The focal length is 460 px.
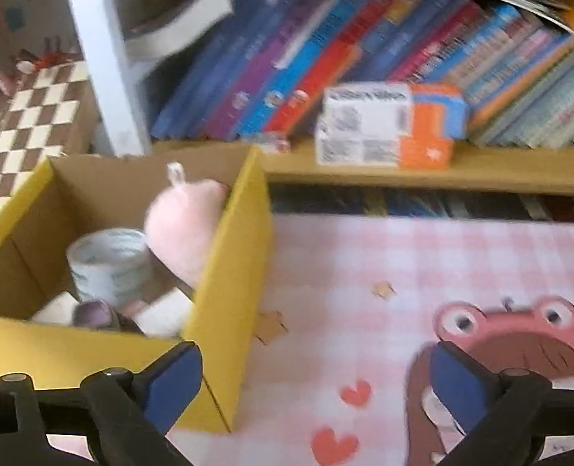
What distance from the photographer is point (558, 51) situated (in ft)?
1.328

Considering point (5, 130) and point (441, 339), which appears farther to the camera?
point (5, 130)

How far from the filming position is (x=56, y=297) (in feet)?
1.446

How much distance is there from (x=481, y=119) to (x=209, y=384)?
402 mm

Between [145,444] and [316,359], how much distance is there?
0.310 m

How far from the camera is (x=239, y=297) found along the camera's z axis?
347 mm

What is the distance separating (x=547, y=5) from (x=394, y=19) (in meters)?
0.187

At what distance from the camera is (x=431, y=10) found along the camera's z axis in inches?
16.71

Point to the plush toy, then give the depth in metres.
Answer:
(187, 223), 0.381 metres

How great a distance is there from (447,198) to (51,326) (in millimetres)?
433

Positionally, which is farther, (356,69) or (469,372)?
(356,69)

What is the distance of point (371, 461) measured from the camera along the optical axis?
290 millimetres

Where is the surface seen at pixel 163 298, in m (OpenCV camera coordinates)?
(-0.108, 0.057, 0.393)

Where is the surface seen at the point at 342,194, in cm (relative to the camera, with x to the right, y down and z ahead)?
(6.5, -4.5, 53.8)

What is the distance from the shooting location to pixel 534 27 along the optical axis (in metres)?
0.416

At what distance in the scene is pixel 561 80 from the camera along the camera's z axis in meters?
0.435

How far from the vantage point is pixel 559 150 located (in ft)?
1.610

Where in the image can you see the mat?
[453, 273]
